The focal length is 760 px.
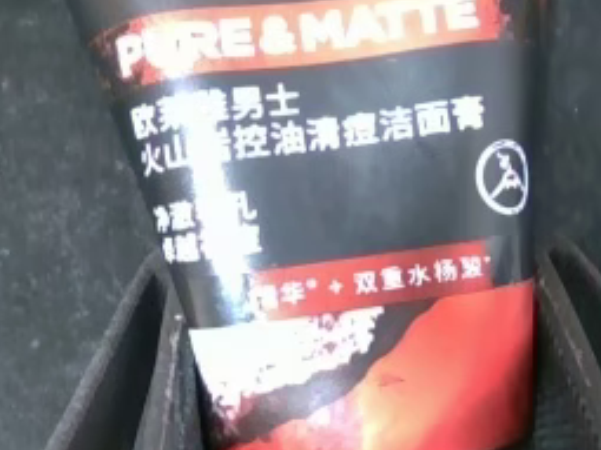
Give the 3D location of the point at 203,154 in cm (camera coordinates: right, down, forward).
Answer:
(-1.1, -0.8, 8.6)

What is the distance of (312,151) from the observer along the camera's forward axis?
8.6cm

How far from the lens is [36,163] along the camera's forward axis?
4.60 inches

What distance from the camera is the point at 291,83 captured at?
85 mm

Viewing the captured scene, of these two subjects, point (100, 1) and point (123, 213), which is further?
point (123, 213)

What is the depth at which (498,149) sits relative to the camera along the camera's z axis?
0.090 metres

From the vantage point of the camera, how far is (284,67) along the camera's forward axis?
85mm

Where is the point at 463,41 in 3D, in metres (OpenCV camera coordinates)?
(0.018, -0.021, 0.088)

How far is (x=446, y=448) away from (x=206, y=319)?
3.3cm

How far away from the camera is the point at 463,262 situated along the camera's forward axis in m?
0.089

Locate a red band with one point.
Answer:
[382,281]

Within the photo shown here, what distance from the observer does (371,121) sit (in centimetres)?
8.6

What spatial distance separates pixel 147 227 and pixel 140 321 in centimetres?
2.6

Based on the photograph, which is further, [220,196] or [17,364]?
[17,364]

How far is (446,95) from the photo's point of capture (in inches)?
3.46

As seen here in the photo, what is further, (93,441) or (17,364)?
(17,364)

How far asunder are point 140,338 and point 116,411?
12 millimetres

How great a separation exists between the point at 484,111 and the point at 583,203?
0.046m
